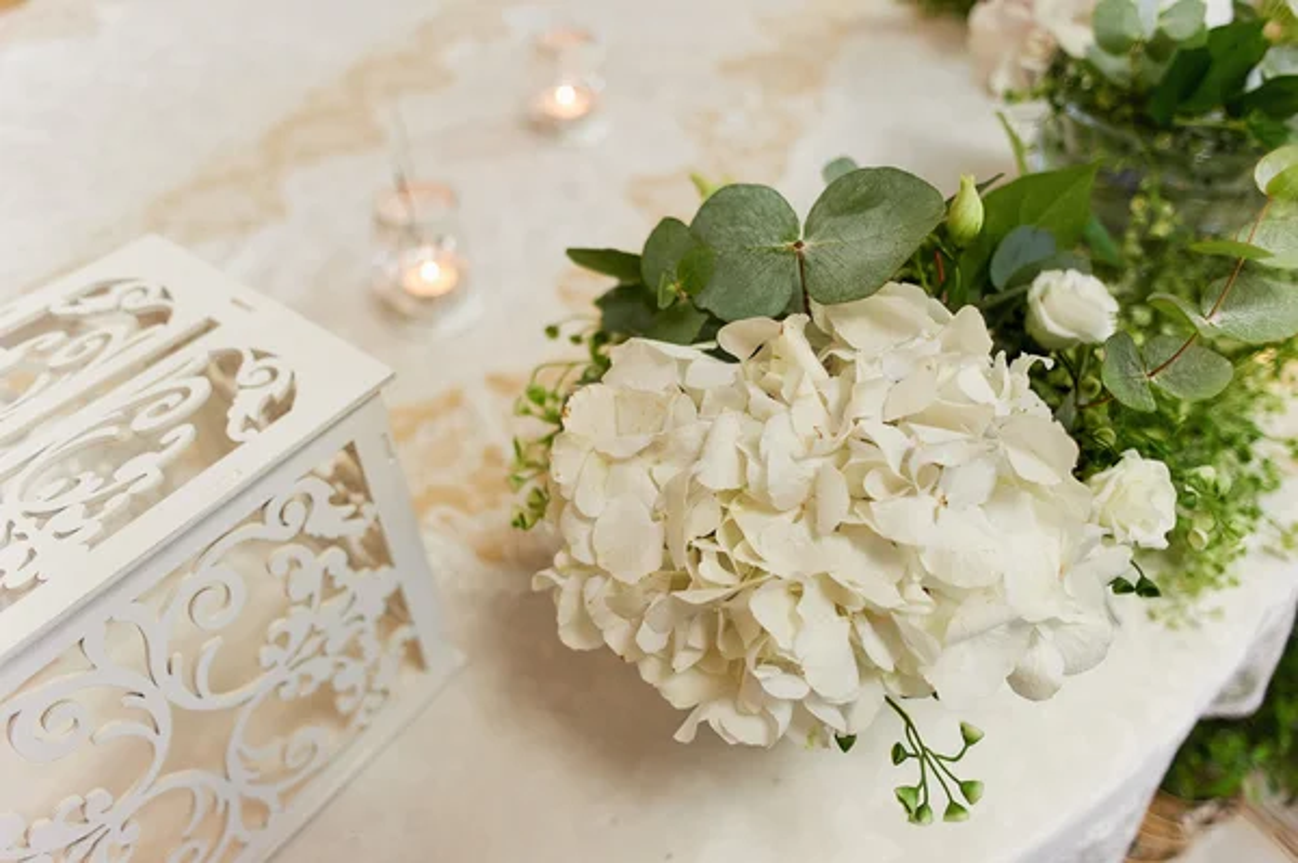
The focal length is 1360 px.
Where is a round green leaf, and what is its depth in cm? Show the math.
Pixel: (866, 232)
Edge pixels: (808, 288), (922, 180)
Size in the image = √((922 − 808)² + (288 − 180)²) = 157 px
Physical size ≈ 4.6 cm
Distance from the camera = focal length × physical size / size in the image = 1360 × 4.6 / 157 = 39.8 cm
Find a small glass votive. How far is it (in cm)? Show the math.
Pixel: (422, 256)
Edge pixels: (405, 184), (438, 327)
Size in the image = √((438 − 405)² + (327 − 184)²) = 147 px
Physical size ≈ 6.8 cm
Distance from the camera = focal length × physical size / size in the image = 1360 × 6.8 / 147 = 62.9 cm
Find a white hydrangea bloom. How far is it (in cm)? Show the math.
Pixel: (829, 522)
Edge pixels: (552, 513), (1128, 548)
Size in the image = √((1128 − 552)² + (548 − 513)²) = 577 px
Physical size ≈ 16.0 cm
Distance from the camera = focal length × physical size / size in the image = 1360 × 16.0 / 577 = 37.7 cm
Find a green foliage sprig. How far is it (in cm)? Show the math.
Pixel: (933, 771)
Edge pixels: (890, 697), (955, 820)
Size in the image = √((955 − 890)² + (820 − 697)²) = 139 px
Physical size ≈ 4.1 cm
Distance from the camera = focal length × physical size / size in the image = 1360 × 4.1 / 139 = 40.1 cm
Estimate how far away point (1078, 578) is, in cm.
38.5
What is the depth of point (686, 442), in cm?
38.4
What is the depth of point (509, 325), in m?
0.630
